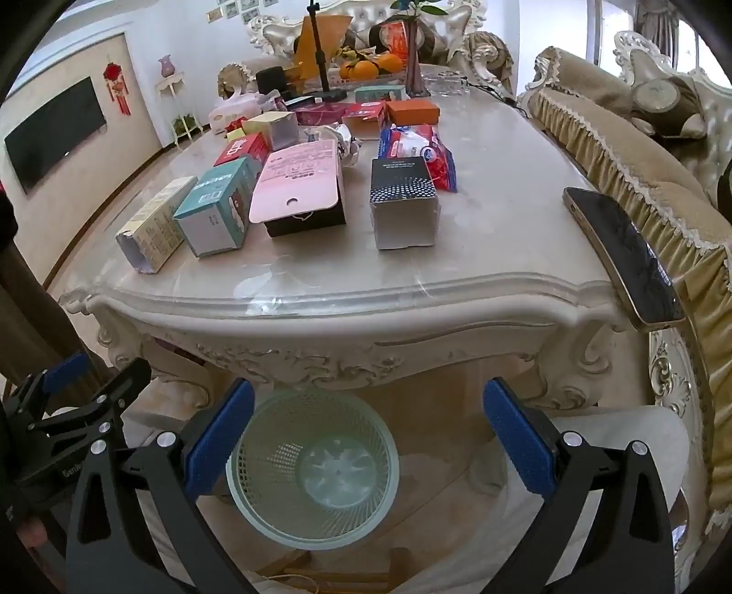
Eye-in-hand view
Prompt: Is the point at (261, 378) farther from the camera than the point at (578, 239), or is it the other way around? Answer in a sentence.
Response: My answer is the point at (261, 378).

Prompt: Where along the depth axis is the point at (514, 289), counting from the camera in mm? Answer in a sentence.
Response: I'd estimate 164 millimeters.

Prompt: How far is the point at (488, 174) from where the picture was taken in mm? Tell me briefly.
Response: Looks like 247 millimeters.

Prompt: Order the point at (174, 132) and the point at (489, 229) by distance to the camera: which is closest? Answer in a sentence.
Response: The point at (489, 229) is nearer.

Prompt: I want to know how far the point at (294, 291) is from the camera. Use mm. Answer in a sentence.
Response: That's 174 millimeters.

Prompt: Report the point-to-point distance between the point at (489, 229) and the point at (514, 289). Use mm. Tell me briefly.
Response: Looks like 54 millimeters.

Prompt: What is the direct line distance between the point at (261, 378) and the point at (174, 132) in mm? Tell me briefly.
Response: About 3791 millimeters, straight-line.

